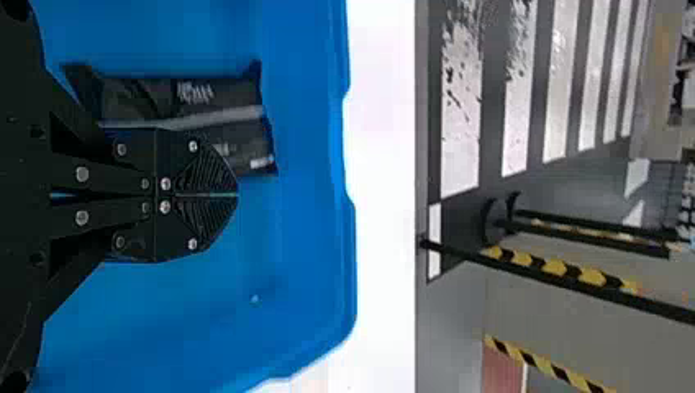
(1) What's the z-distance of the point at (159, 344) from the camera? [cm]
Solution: Around 25.6 cm.
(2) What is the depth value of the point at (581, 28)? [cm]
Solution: Around 305.0 cm.
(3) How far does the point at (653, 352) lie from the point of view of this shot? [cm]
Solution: Around 179.4 cm.
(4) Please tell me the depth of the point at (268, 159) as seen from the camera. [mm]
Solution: Around 283 mm.
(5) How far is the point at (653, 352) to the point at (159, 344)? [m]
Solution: Around 2.392 m.
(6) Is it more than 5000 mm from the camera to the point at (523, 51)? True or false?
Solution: False.
